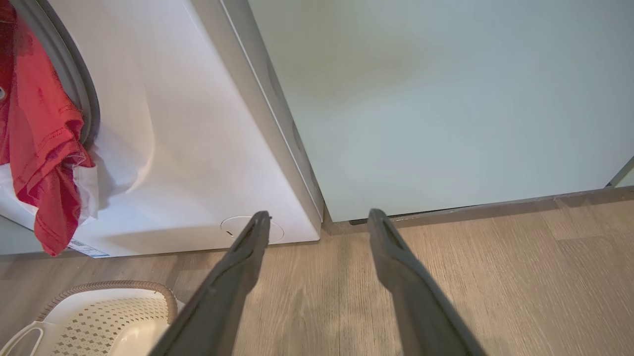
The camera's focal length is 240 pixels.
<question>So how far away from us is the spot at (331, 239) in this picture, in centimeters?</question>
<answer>49.0</answer>
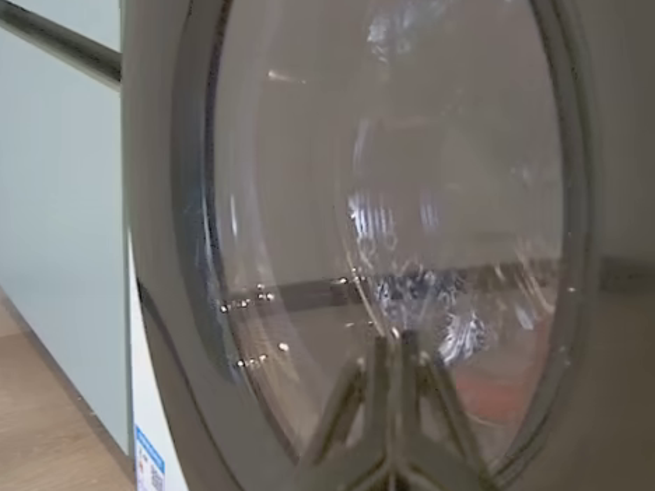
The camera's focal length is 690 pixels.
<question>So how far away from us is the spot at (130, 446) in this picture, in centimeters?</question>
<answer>74.1</answer>
